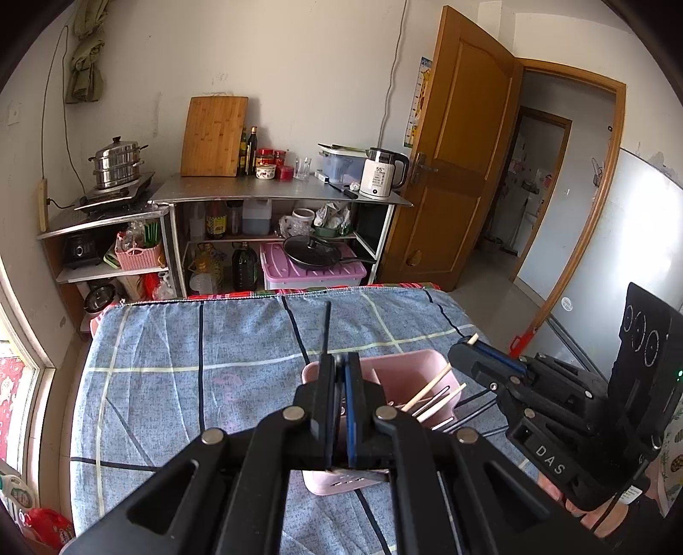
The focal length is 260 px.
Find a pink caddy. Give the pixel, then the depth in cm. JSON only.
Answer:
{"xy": [423, 372], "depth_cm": 27.1}

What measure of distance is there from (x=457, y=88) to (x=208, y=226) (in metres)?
1.558

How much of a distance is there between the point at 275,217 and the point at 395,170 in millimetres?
734

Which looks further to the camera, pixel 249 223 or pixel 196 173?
pixel 249 223

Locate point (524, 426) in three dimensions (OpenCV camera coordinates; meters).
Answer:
(0.093, 0.066, 0.093)

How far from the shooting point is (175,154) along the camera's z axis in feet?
3.453

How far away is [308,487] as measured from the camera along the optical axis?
0.239 meters

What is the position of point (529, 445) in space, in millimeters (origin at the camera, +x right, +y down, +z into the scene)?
(93, 73, 85)

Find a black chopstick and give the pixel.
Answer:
(327, 329)

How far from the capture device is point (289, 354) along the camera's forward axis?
40.0 cm

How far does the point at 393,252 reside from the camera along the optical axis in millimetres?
1556

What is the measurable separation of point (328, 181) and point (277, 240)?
432mm

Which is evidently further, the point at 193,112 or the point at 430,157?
the point at 430,157

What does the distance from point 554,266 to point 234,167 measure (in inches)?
115.76

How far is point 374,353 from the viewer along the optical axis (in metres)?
0.430

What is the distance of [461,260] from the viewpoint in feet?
6.074

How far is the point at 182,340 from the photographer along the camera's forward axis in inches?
14.69

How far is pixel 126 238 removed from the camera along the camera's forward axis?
0.849 metres

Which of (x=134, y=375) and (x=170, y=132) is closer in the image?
(x=134, y=375)
